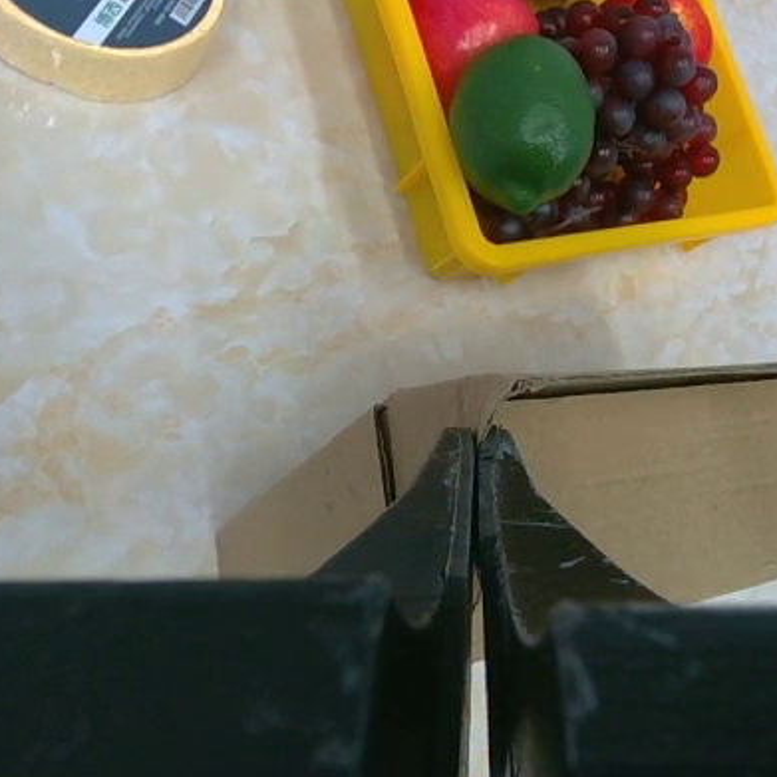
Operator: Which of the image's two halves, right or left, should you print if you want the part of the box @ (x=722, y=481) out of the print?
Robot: left
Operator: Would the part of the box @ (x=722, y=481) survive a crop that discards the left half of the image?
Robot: yes
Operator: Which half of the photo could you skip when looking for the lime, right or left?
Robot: left
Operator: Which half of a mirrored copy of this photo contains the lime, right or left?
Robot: left
